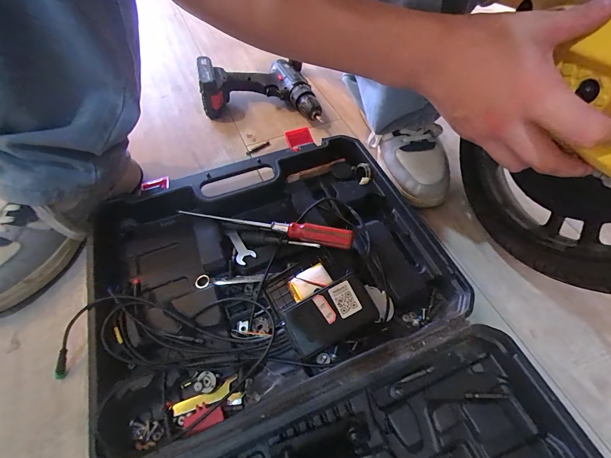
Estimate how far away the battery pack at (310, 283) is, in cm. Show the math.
Edge pixels: (290, 292), (327, 271)
Actual span parallel to the image plane ≈ 5.2 cm
Span in pixels = √((327 − 290)² + (292 − 271)²) = 43 px
Focal length ≈ 300 px
Distance = focal length × actual span ÷ span in pixels = 300 × 5.2 ÷ 43 = 36.3 cm
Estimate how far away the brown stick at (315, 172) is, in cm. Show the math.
Edge pixels: (286, 180), (344, 161)
Actual span parallel to the image plane ≈ 10.2 cm
Span in pixels = √((344 − 286)² + (180 − 161)²) = 61 px
Distance = focal length × actual span ÷ span in pixels = 300 × 10.2 ÷ 61 = 50.2 cm
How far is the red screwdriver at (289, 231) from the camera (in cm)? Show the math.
Edge pixels: (177, 212), (353, 241)
Actual span parallel to the image plane ≈ 24.0 cm
Span in pixels = √((353 − 177)² + (241 − 212)²) = 178 px
Distance = focal length × actual span ÷ span in pixels = 300 × 24.0 ÷ 178 = 40.4 cm
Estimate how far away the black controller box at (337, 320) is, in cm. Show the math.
Edge pixels: (290, 339), (369, 295)
Actual span parallel to the image plane ≈ 10.2 cm
Span in pixels = √((369 − 290)² + (339 − 295)²) = 90 px
Distance = focal length × actual span ÷ span in pixels = 300 × 10.2 ÷ 90 = 34.0 cm
